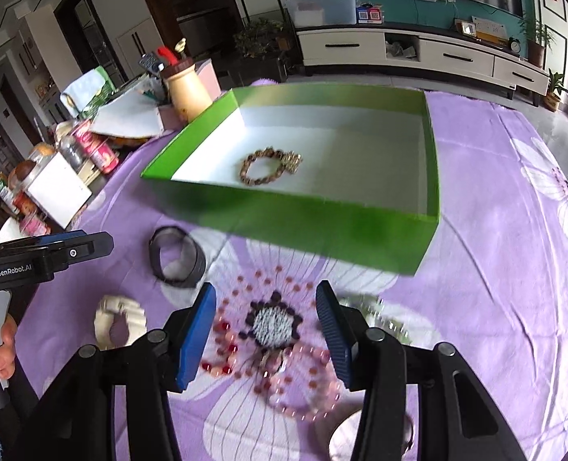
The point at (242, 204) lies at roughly 0.193 m from the camera.
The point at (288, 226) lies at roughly 0.193 m from the camera.
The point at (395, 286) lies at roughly 0.184 m from the camera.
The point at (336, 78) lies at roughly 1.489 m from the camera.
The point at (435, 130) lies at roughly 0.293 m from the camera.
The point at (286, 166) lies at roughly 0.285 m from the camera.
